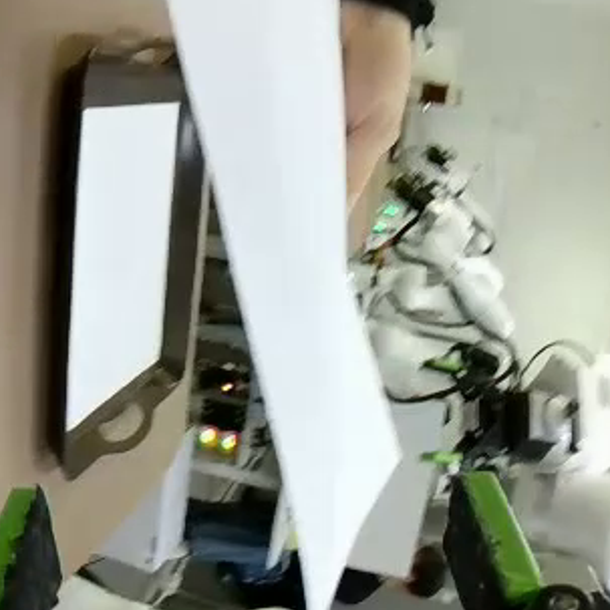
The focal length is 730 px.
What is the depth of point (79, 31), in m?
0.57
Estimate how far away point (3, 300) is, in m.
0.55
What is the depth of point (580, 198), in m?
5.13
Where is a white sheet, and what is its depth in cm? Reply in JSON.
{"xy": [125, 141], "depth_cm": 67.6}
